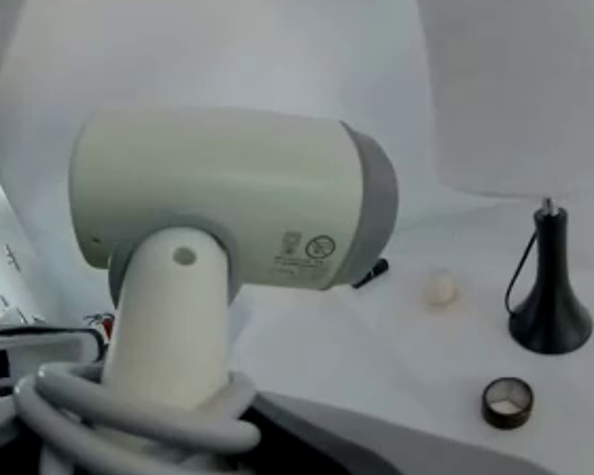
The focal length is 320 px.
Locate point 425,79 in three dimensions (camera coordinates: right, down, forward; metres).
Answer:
(0.263, -0.295, 0.616)

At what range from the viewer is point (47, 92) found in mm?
1076

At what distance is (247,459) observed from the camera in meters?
0.082

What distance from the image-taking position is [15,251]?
7.415 feet

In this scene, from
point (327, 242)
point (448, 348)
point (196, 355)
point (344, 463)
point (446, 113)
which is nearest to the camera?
point (344, 463)

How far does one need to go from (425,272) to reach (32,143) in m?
1.887

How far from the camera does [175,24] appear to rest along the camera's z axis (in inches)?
29.03

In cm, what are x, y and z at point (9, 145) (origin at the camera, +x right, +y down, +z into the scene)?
(-179.0, -62.8, 146.4)

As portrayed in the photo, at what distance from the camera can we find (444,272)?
1.575 ft

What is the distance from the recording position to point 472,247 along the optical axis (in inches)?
22.79

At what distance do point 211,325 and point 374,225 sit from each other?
0.075 metres

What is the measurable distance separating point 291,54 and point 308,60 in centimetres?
4.2

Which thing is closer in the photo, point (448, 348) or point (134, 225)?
point (134, 225)

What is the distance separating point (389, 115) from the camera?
675mm

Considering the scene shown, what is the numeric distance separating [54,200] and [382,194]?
1953 millimetres

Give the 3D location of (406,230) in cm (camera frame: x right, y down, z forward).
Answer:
(23.6, -1.5, 73.0)

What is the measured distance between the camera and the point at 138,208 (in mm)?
101

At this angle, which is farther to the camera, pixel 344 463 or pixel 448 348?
pixel 448 348

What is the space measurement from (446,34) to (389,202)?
20.4cm

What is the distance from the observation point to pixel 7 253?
2.428 metres

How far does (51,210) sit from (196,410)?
2065 mm

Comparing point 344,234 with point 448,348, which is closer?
point 344,234

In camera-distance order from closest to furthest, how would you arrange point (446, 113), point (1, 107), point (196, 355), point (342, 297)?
point (196, 355), point (446, 113), point (342, 297), point (1, 107)
